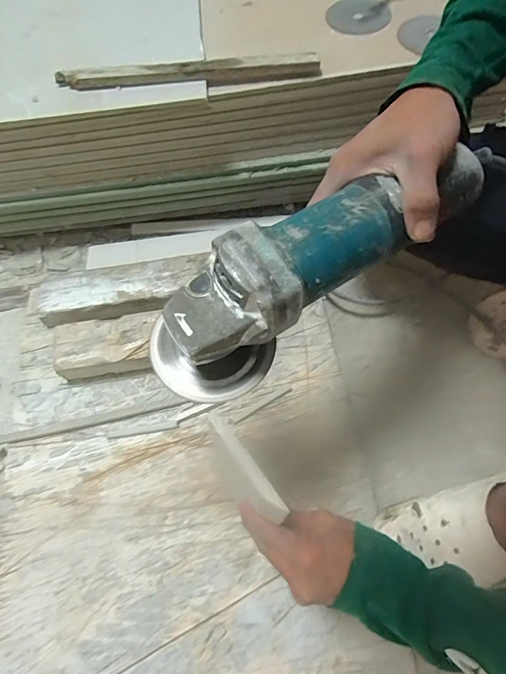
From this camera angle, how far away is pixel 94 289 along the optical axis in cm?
65.1

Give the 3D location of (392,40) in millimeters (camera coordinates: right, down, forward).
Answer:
(204, -434, 608)

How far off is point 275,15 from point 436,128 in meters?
0.523

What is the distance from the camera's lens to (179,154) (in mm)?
645

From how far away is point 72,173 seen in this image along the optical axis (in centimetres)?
65.4

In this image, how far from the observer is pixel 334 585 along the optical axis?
0.325 meters

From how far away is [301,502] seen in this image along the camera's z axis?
1.805 ft

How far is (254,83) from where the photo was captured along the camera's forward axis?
22.56 inches

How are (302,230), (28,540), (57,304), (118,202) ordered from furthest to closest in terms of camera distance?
(118,202) → (57,304) → (28,540) → (302,230)

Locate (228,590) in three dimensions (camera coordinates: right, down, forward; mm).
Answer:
(-30, 306, 511)

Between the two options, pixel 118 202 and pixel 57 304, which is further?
pixel 118 202

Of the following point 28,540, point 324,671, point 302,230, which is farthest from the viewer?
point 28,540

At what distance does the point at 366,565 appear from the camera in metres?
0.334

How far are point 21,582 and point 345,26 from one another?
88.6 centimetres

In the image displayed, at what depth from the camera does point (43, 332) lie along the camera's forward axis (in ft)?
2.189

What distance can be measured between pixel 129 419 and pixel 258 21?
0.646 meters

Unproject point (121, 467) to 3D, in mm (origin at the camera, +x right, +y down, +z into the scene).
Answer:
(-180, 179, 575)

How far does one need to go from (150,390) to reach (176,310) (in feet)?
1.180

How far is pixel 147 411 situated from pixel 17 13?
0.681m

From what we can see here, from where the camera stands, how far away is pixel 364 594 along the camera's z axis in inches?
13.00

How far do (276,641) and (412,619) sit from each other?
242mm

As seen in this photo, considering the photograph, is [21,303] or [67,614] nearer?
[67,614]

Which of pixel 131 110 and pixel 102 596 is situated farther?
pixel 131 110
